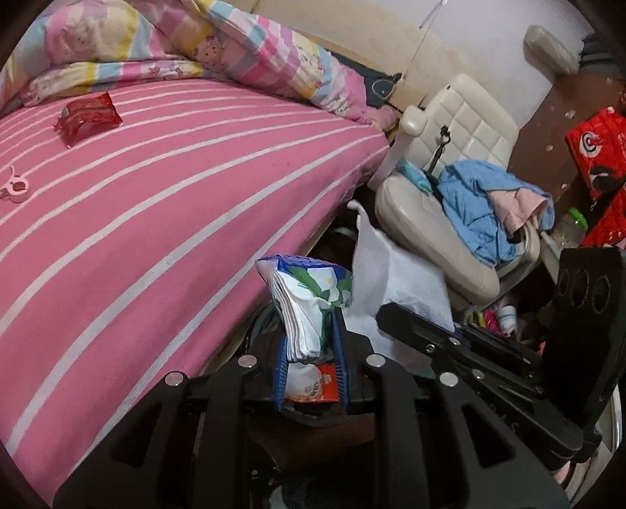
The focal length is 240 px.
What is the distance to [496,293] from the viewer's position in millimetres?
568

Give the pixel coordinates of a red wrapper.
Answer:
(88,117)

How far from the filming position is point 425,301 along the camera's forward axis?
12.9cm

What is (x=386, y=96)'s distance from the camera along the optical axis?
1076 mm

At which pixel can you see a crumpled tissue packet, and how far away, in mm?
[308,297], 103 mm

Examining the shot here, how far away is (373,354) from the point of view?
0.08 m

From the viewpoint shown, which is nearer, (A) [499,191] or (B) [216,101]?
(B) [216,101]

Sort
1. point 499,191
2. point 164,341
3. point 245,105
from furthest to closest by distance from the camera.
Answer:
1. point 499,191
2. point 245,105
3. point 164,341

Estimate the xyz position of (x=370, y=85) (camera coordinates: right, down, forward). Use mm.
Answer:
(322, -917, 1044)

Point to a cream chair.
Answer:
(438, 204)

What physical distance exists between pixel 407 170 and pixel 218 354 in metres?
0.71

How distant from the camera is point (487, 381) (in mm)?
65

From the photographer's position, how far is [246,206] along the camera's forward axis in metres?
0.29

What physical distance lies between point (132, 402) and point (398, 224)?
599 millimetres

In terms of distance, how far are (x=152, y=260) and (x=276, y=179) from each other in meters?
0.22

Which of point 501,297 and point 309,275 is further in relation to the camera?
point 501,297

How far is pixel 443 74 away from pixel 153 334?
1.75 metres

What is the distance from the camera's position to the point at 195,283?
0.720 ft

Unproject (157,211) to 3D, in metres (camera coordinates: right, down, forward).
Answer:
(-0.157, -0.045, 0.208)

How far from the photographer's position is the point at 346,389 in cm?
6.7
